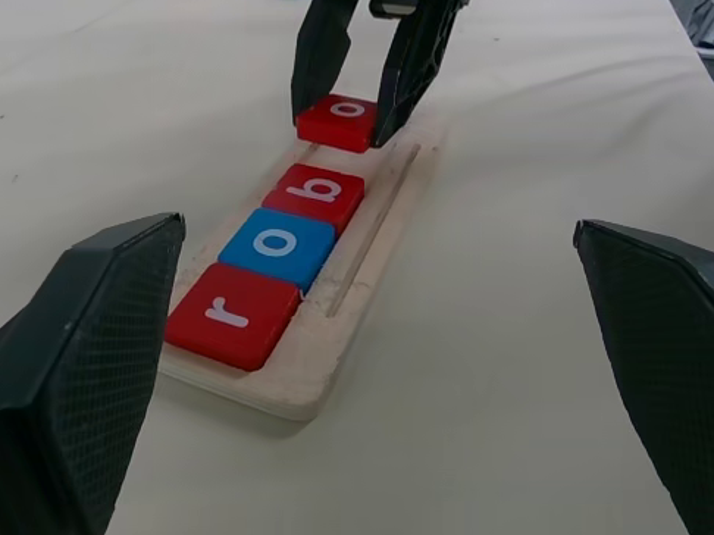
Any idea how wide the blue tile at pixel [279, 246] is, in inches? 1.3 in
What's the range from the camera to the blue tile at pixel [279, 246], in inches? 7.5 in
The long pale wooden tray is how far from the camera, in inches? 6.2 in
